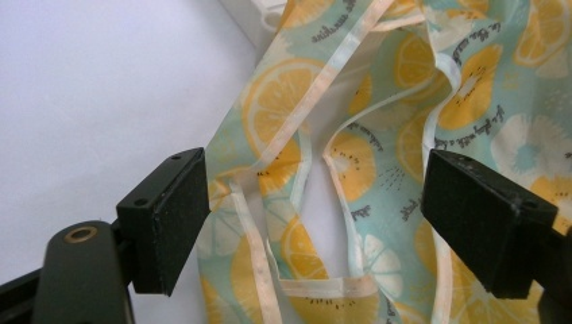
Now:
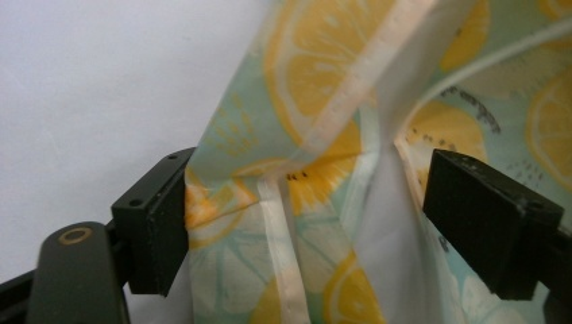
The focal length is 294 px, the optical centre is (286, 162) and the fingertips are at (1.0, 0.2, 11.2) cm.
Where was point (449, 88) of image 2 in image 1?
[353, 124]
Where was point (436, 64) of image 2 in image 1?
[346, 110]
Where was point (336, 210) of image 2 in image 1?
[287, 193]
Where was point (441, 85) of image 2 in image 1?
[348, 120]
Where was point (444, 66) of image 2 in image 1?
[350, 111]
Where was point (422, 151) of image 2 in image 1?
[340, 161]
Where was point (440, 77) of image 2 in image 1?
[347, 118]
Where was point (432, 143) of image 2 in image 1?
[345, 157]
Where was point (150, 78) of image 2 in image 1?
[162, 116]
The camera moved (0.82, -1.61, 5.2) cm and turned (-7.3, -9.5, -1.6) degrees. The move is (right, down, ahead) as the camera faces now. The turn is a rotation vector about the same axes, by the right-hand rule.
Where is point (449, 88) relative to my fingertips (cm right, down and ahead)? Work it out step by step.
In image 1: (353, 124)
Lens distortion: small
Without the rotation = (353, 124) rotated by (7.3, 9.5, 1.6) degrees = (411, 85)
Disparity in x = 411 - 449 = -38 px
Pixels from centre = 411 - 286 = 125 px
Depth = (focal length * move right - pixels from centre * move ahead) / disparity = (294 * 0.82 - 125 * 5.2) / (-38) = (241.08 - 650) / (-38) = -408.92 / (-38) = 10.8 cm
Right of the camera = (x - centre x) * depth / focal length = (449 - 286) * 10.8 / 294 = 6.0 cm
Down from the camera = (y - centre y) * depth / focal length = (88 - 162) * 10.8 / 294 = -2.7 cm
Offset = (right, down, depth) - fingertips = (6.0, -2.7, 10.8) - (1.0, 0.2, 11.2) = (5.0, -2.9, -0.4) cm
Would closing now pinch that exact spot? no
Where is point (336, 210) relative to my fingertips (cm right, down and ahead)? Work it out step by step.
In image 1: (287, 193)
Lens distortion: small
Without the rotation = (287, 193) rotated by (7.3, 9.5, 1.6) degrees = (336, 156)
Disparity in y = 156 - 210 = -54 px
Pixels from centre = 156 - 162 = -6 px
Depth = (focal length * move down - pixels from centre * move ahead) / disparity = (294 * (-1.61) - (-6) * 5.2) / (-54) = (-473.34 - (-31.2)) / (-54) = -442.14 / (-54) = 8.2 cm
Right of the camera = (x - centre x) * depth / focal length = (336 - 286) * 8.2 / 294 = 1.4 cm
Down from the camera = (y - centre y) * depth / focal length = (210 - 162) * 8.2 / 294 = 1.3 cm
Offset = (right, down, depth) - fingertips = (1.4, 1.3, 8.2) - (1.0, 0.2, 11.2) = (0.4, 1.1, -3.0) cm
Would closing now pinch that exact spot? maybe
